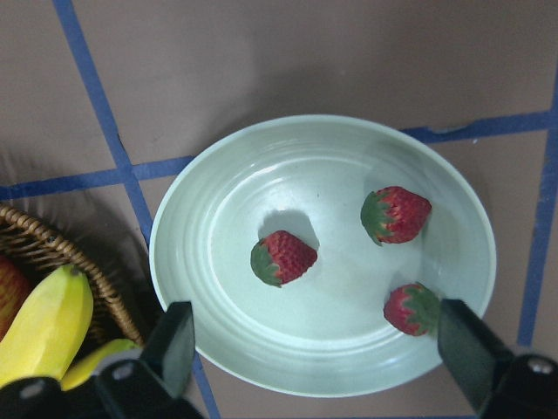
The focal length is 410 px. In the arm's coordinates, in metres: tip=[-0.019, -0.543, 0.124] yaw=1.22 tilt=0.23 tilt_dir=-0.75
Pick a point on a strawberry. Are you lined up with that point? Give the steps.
Strawberry: at (282, 257)
Where the gripper would land: (321, 215)
Offset right in the image ≈ -0.021 m
Offset up in the image ≈ -0.015 m
Image right, in the arm's axes = (cos(yaw), sin(yaw)) = (cos(1.22), sin(1.22)) = (0.344, 0.939)
Image up, in the arm's axes = (-sin(yaw), cos(yaw)) = (-0.939, 0.344)
Move = offset right × image right + offset up × image up = -0.021 × (0.344, 0.939) + (-0.015) × (-0.939, 0.344) = (0.007, -0.025) m
Goal = tip + move = (-0.019, -0.543) + (0.007, -0.025) = (-0.012, -0.568) m
Length of the move = √(0.007² + (-0.025)²) = 0.026 m
Lined up (within 0.02 m)? 0.026 ≥ 0.02, so no
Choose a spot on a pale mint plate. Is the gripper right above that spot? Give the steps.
Pale mint plate: at (315, 336)
Where the gripper would land: (321, 215)
Offset right in the image ≈ -0.003 m
Offset up in the image ≈ -0.094 m
Image right, in the arm's axes = (cos(yaw), sin(yaw)) = (cos(1.22), sin(1.22)) = (0.344, 0.939)
Image up, in the arm's axes = (-sin(yaw), cos(yaw)) = (-0.939, 0.344)
Move = offset right × image right + offset up × image up = -0.003 × (0.344, 0.939) + (-0.094) × (-0.939, 0.344) = (0.087, -0.035) m
Goal = tip + move = (-0.019, -0.543) + (0.087, -0.035) = (0.068, -0.578) m
Length of the move = √(0.087² + (-0.035)²) = 0.094 m
Lined up (within 0.02 m)? 0.094 ≥ 0.02, so no
